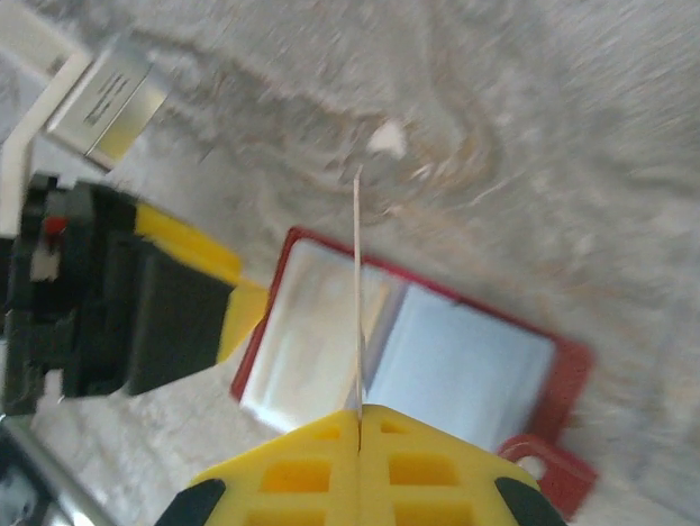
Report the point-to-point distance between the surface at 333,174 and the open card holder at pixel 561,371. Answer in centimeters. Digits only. 14.6
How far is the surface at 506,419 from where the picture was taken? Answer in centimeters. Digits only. 17.2
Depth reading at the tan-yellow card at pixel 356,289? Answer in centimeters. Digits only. 20.2
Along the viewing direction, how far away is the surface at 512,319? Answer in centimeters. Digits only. 18.7
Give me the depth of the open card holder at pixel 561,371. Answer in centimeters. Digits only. 17.4
